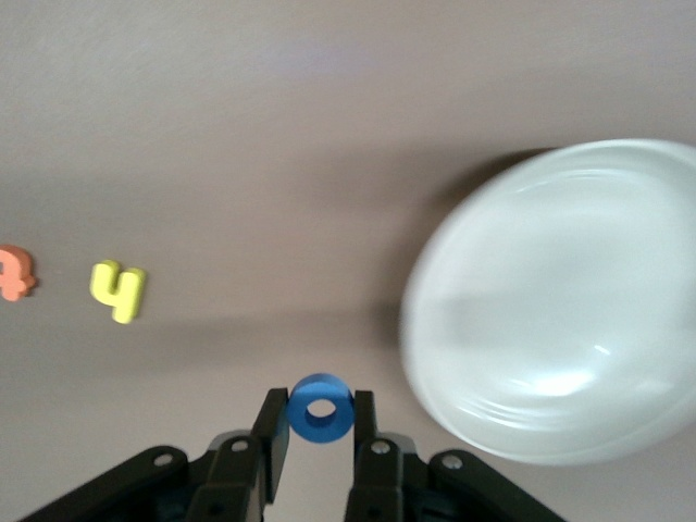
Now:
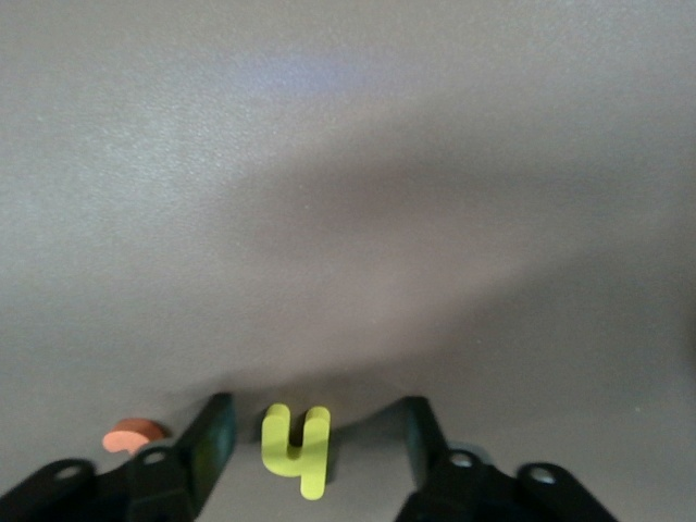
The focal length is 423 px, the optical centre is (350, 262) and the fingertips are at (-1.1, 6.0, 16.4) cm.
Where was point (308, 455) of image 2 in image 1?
[123, 295]
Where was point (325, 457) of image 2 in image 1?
[136, 300]
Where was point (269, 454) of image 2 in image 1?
[95, 286]
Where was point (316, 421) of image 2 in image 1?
[132, 275]
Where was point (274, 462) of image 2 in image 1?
[97, 292]
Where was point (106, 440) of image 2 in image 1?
out of view
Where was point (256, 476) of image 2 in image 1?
[82, 297]
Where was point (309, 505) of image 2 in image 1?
[117, 326]
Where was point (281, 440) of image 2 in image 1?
[105, 281]
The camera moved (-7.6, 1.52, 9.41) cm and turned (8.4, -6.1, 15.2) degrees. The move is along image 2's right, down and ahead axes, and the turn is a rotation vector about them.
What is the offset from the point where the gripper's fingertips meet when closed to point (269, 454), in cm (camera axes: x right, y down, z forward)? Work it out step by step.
Match in image 1: (95, 286)
Lens distortion: small
With the camera's turn undone = (95, 286) rotated by (-8.4, 6.1, -15.2) degrees = (169, 405)
Shift in x = 169 - 269 = -100 px
Pixels from centre = 169 - 350 = -181 px
Depth = (focal length * move right - pixels from centre * move ahead) / shift = (423 * (-7.6) - (-181) * 9.41) / (-100) = (-3214.8 - (-1703.21)) / (-100) = -1511.59 / (-100) = 15.1 cm
Right of the camera = (x - centre x) * depth / focal length = (269 - 350) * 15.1 / 423 = -2.9 cm
Down from the camera = (y - centre y) * depth / focal length = (454 - 262) * 15.1 / 423 = 6.9 cm
From the fingertips = (right, down, depth) - fingertips = (-2.9, 6.9, 15.1) - (-1.1, 6.0, 16.4) = (-1.8, 0.9, -1.3) cm
Is that point where the fingertips would close? yes
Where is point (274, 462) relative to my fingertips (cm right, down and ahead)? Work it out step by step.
Match in image 1: (97, 292)
Lens distortion: small
With the camera's turn undone = (97, 292) rotated by (-8.4, 6.1, -15.2) degrees = (171, 410)
Shift in x = 171 - 274 = -103 px
Pixels from centre = 171 - 350 = -179 px
Depth = (focal length * move right - pixels from centre * move ahead) / shift = (423 * (-7.6) - (-179) * 9.41) / (-103) = (-3214.8 - (-1684.39)) / (-103) = -1530.41 / (-103) = 14.9 cm
Right of the camera = (x - centre x) * depth / focal length = (274 - 350) * 14.9 / 423 = -2.7 cm
Down from the camera = (y - centre y) * depth / focal length = (462 - 262) * 14.9 / 423 = 7.0 cm
From the fingertips = (right, down, depth) - fingertips = (-2.7, 7.0, 14.9) - (-1.1, 6.0, 16.4) = (-1.6, 1.0, -1.5) cm
Is that point where the fingertips would close? yes
